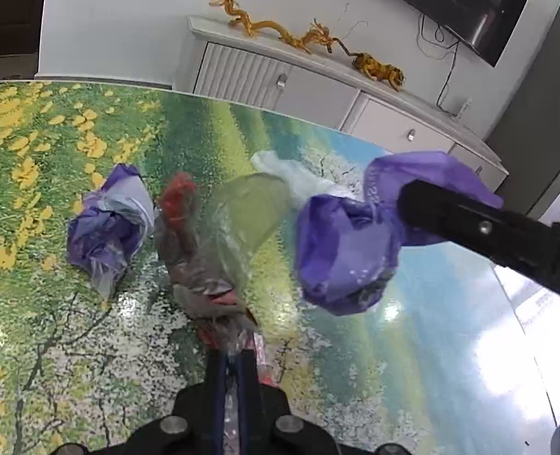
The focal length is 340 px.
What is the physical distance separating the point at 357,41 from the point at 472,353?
1445 mm

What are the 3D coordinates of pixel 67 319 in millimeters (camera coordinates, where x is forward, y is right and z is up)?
(121, -92, -38)

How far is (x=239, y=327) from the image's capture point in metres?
0.132

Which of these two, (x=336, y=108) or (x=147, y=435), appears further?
(x=336, y=108)

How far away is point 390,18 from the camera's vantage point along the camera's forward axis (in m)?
1.243

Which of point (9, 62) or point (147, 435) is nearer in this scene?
point (147, 435)

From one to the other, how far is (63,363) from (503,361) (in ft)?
1.014

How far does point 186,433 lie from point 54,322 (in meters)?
0.091

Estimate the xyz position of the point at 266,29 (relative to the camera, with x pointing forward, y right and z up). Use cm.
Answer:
(113.2, -2.6, 76.2)

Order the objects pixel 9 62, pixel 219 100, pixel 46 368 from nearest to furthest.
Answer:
1. pixel 46 368
2. pixel 219 100
3. pixel 9 62

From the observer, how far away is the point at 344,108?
4.008 ft

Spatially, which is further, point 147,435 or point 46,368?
point 46,368

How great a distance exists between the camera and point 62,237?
0.149 metres

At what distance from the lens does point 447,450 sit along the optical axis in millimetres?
144

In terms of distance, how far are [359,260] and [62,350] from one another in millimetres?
123

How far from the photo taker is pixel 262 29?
3.708 ft

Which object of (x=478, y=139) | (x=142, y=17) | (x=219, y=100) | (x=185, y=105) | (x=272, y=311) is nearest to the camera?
(x=272, y=311)

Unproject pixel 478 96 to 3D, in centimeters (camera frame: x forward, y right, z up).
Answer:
(162.7, 118.4, 79.7)

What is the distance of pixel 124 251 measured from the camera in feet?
0.470

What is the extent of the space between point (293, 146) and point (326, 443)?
0.280m

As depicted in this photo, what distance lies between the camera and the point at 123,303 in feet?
0.454

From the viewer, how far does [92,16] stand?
0.959 m

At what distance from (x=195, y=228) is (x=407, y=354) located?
0.144 m
